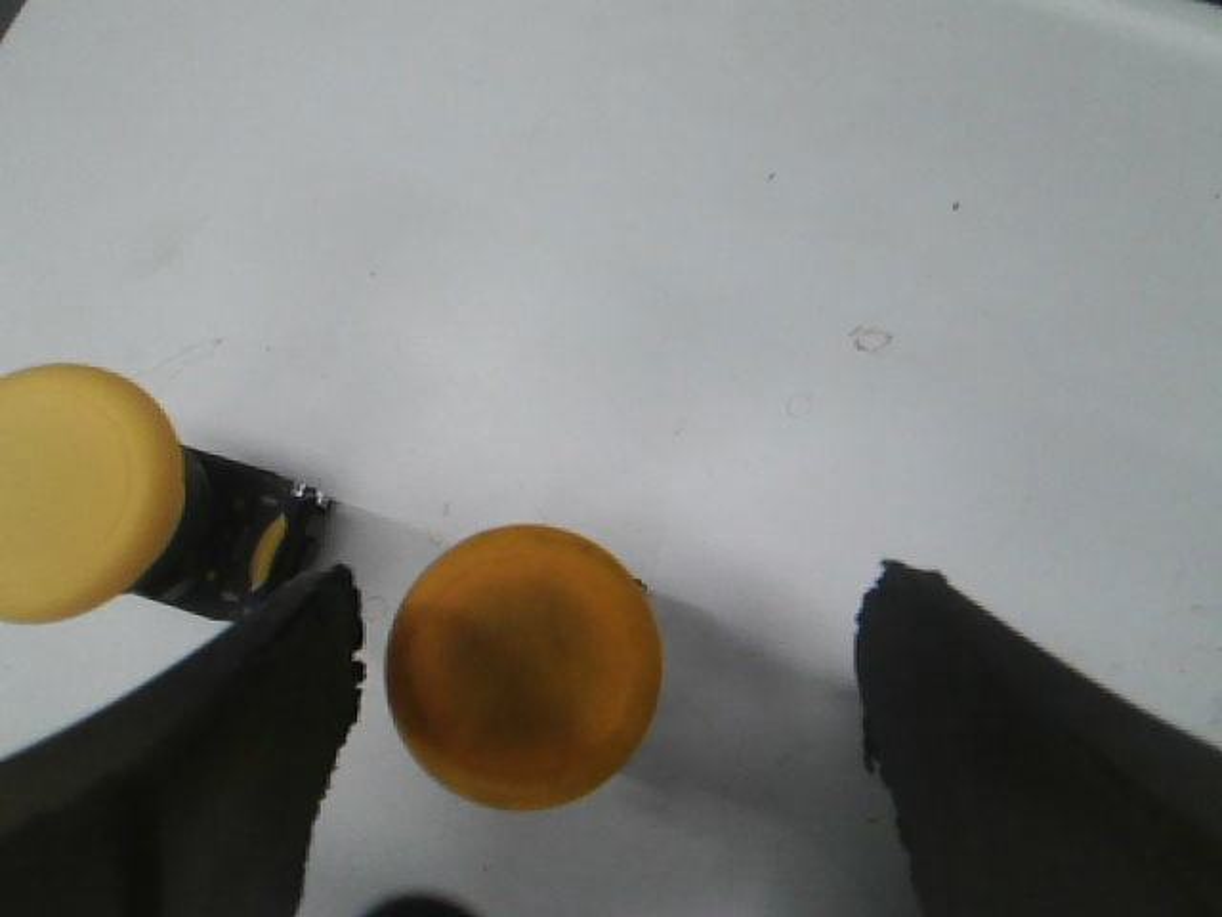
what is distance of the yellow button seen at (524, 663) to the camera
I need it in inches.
It's 5 in away.
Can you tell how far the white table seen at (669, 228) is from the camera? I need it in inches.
Somewhere near 9 in.
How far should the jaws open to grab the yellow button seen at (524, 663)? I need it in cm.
It's about 4 cm across.
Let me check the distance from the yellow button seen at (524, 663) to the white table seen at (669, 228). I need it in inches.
roughly 5 in
